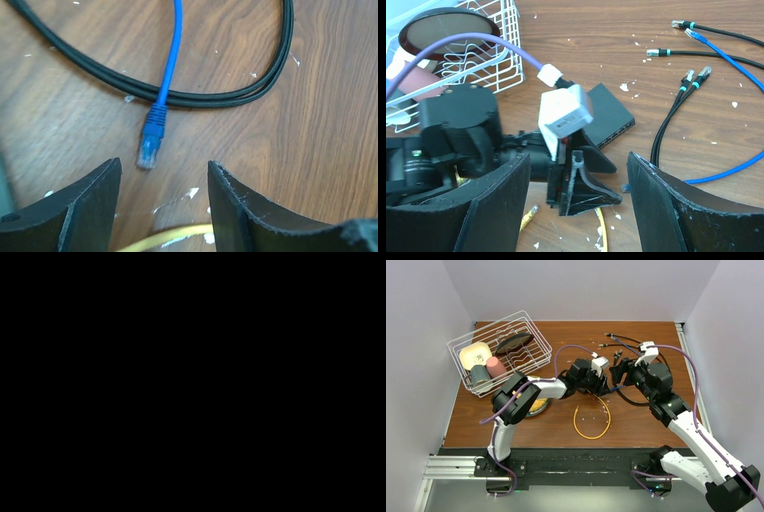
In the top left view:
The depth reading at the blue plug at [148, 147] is 7.1 in.
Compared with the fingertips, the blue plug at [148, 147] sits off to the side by 0.5 in left.
